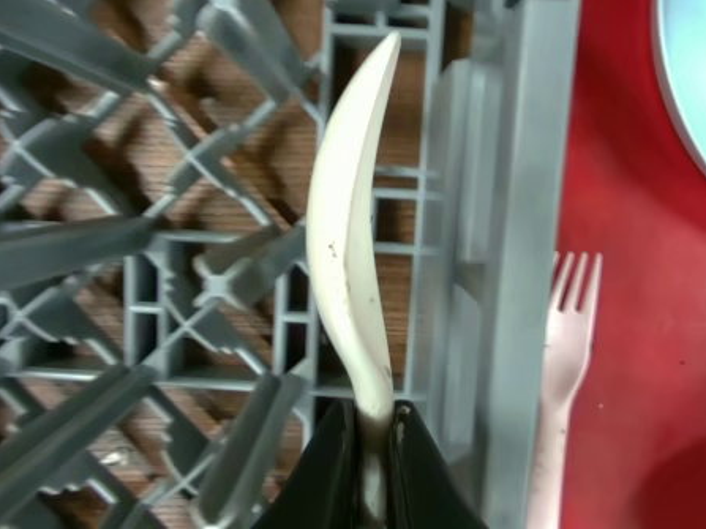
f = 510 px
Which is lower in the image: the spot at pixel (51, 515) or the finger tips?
In the image, the spot at pixel (51, 515) appears lower than the finger tips.

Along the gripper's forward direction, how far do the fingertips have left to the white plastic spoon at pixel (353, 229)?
14 millimetres ahead.

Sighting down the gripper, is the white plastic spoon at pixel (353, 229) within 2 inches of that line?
Yes

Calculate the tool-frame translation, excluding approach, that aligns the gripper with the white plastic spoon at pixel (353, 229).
Move the gripper 3 millimetres left and 34 millimetres up.

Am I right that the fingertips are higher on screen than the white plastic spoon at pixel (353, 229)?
No.

